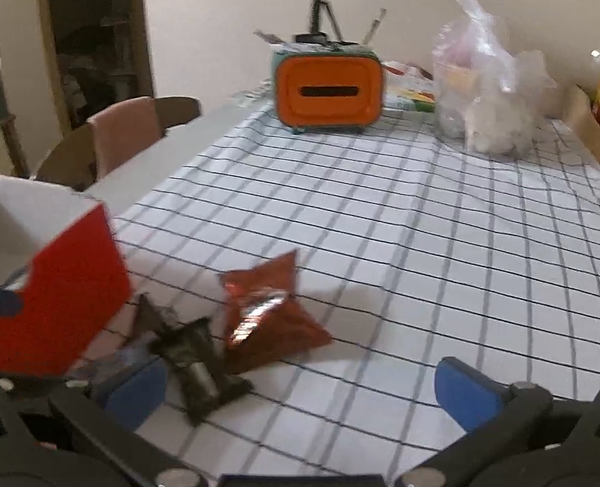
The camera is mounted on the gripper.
Depth comparison between point column 560, row 87 and point column 556, row 262: which is farther?
Answer: Point column 560, row 87 is the more distant one.
From point column 397, row 453, how far is point column 244, row 108? No need to be exact.
Answer: I'd say 29 inches.
How far away does point column 57, row 249 sit from the point where this was shot? No need to be exact.
Answer: It's about 11 inches away.
